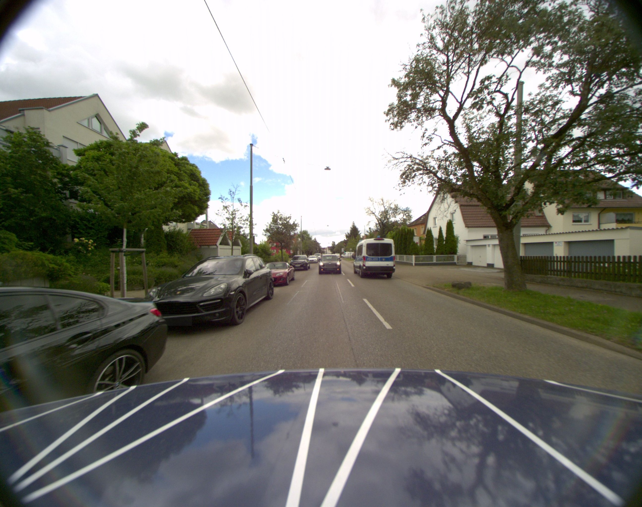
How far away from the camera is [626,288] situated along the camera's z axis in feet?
25.1

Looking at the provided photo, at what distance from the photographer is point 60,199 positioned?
10.8 metres

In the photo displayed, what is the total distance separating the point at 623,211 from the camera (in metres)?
25.2

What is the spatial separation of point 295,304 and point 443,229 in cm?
2821

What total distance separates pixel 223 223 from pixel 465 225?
25.5 metres

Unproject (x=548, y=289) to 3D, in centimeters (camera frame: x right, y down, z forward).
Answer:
(888, 132, 884)

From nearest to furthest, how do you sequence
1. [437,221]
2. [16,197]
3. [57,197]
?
[16,197] < [57,197] < [437,221]

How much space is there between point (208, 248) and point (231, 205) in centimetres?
724

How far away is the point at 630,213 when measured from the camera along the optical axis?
25703mm

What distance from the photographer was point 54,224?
10464mm

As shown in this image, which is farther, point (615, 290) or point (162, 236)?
point (162, 236)

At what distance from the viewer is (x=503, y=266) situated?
299 inches

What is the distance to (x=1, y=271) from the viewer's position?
18.5ft

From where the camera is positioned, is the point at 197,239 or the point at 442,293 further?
the point at 197,239

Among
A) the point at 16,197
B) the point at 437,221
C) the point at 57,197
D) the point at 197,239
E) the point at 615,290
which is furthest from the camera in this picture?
the point at 437,221

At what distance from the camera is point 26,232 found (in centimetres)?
996

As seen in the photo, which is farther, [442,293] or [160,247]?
[160,247]

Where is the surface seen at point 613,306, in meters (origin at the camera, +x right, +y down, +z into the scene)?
(8.07, 1.39, 6.25)

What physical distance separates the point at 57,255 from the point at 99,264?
101 inches

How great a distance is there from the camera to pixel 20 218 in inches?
370

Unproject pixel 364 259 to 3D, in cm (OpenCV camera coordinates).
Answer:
(245, 17, 1315)

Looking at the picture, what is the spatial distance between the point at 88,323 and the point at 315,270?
21148 mm

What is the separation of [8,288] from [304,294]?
8.35 m
